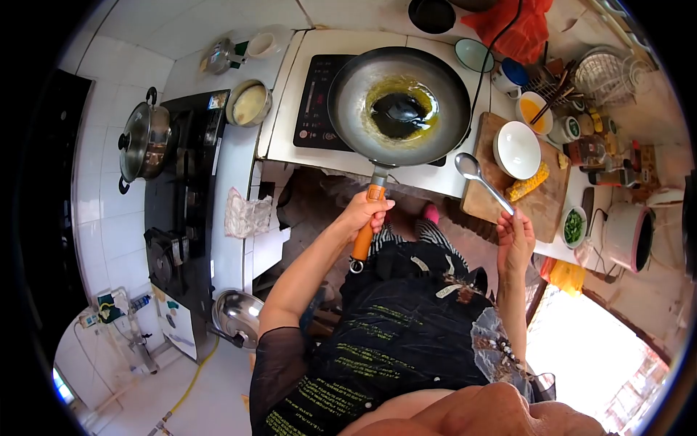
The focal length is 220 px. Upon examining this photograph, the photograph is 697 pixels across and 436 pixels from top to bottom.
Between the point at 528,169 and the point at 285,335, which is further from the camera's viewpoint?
the point at 528,169

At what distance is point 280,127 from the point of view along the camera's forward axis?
0.593m

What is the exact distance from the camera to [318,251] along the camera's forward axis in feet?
1.283

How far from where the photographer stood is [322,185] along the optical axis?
1.322 meters

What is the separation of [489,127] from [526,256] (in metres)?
0.400

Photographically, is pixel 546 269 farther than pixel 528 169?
Yes

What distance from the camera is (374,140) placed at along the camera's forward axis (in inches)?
20.05

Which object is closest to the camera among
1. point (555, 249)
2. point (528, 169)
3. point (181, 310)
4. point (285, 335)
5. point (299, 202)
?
point (285, 335)

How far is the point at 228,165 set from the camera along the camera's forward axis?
616 mm

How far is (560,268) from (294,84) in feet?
4.783

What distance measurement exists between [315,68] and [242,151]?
1.098 feet

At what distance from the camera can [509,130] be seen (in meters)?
0.447

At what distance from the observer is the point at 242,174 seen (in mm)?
620

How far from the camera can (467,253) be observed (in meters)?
1.322

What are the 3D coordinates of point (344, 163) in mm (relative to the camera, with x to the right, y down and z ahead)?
(-46, -183, 623)

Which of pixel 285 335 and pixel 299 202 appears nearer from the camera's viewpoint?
pixel 285 335

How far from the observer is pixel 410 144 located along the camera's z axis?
50.4 cm

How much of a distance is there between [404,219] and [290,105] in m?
0.969

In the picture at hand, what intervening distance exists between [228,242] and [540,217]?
1.032 metres

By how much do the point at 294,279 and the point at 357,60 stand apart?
516 millimetres

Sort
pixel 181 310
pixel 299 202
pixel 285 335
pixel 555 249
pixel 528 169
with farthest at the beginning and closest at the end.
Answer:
pixel 299 202, pixel 181 310, pixel 555 249, pixel 528 169, pixel 285 335

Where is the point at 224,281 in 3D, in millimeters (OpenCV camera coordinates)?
(-518, 207, 720)

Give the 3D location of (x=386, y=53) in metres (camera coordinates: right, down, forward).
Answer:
(0.064, -0.434, 0.431)
